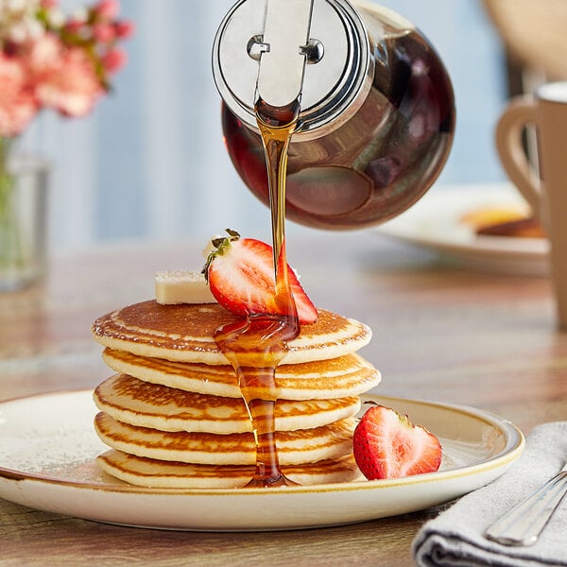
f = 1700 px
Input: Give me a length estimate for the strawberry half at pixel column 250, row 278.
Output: Estimated 4.9 centimetres.
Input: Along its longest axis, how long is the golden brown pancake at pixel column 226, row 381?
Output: 10.5 centimetres end to end.
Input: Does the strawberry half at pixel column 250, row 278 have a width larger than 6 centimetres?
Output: No.
